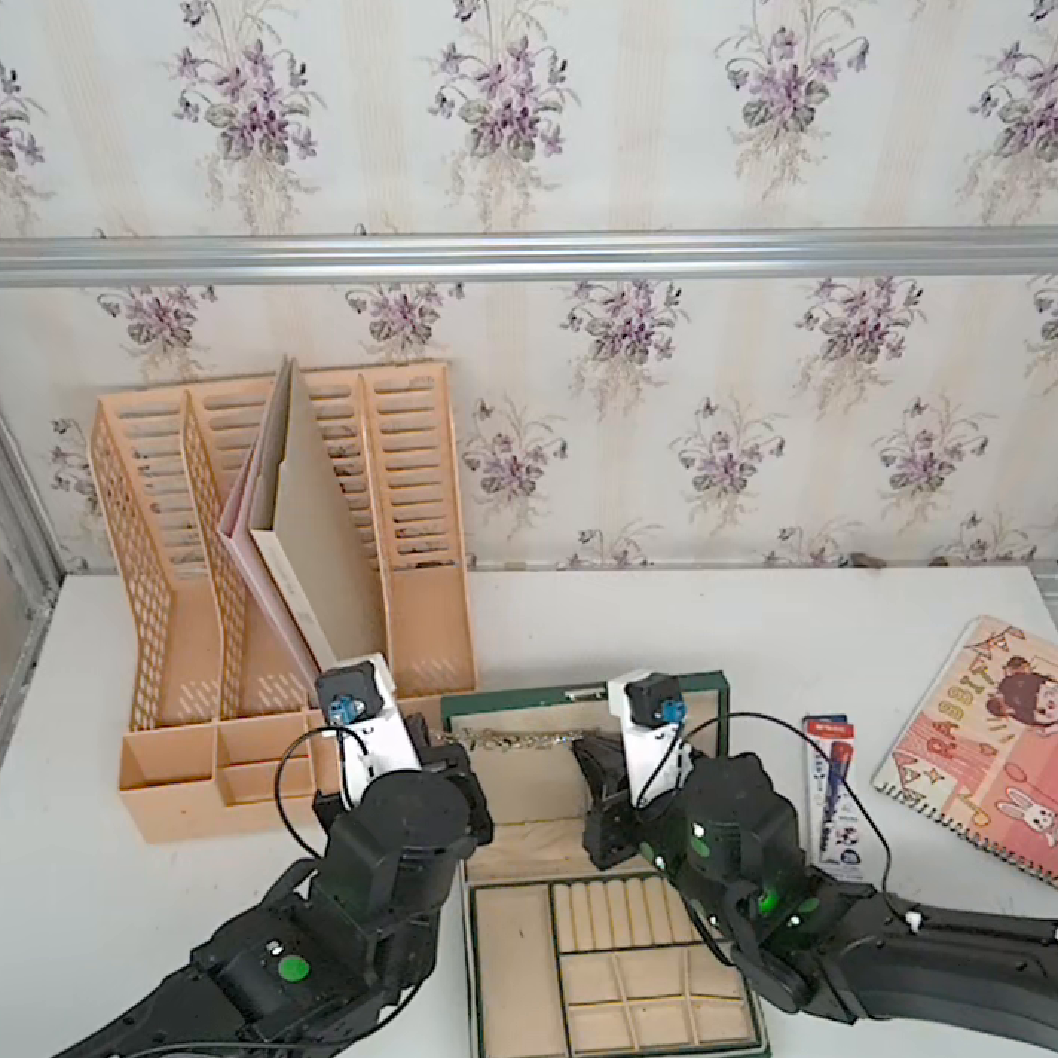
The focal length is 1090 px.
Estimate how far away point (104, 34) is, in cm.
85.5
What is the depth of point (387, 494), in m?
1.127
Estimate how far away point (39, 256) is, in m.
0.962
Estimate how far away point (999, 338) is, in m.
1.068
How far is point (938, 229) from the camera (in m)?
0.991
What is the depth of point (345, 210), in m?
0.970
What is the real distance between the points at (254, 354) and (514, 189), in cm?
29.6
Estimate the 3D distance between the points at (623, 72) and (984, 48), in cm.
28.8
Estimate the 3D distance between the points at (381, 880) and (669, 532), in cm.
78.5
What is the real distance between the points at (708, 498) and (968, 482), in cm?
28.8
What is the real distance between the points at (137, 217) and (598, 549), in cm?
57.6
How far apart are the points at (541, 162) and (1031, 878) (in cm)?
77.0
